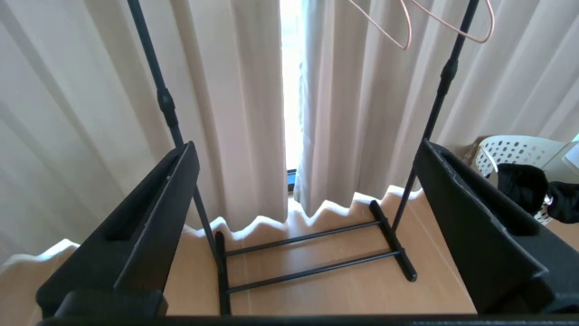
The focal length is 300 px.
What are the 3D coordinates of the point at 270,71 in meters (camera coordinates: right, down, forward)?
(-0.050, -0.280, 0.902)

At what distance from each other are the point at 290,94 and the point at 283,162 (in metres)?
0.269

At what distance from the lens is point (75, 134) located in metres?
0.931

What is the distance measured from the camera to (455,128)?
4.193 feet

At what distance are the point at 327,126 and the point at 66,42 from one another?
81.5cm

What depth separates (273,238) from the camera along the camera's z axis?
4.458 ft

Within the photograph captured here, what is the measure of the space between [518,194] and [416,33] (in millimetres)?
704

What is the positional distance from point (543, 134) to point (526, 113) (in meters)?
0.220

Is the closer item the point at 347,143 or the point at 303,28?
the point at 303,28

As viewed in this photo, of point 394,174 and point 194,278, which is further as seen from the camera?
point 394,174

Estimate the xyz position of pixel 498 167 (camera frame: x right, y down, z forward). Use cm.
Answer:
(81.1, 1.5, 113.3)

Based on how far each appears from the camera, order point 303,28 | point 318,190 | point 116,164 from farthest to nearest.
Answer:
point 318,190
point 116,164
point 303,28

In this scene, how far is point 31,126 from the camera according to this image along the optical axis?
882 millimetres

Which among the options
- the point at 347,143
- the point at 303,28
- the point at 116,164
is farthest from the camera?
the point at 347,143

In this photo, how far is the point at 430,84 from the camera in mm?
1123

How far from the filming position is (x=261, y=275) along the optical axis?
1232mm

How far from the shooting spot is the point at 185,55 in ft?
2.712

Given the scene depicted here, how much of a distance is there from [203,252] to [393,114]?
0.992 m

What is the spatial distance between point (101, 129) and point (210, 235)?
0.485 meters

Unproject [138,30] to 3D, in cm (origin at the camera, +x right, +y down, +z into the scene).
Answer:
(-28.9, -25.8, 57.2)

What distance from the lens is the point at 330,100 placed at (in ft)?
3.459

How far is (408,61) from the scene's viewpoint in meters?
0.971
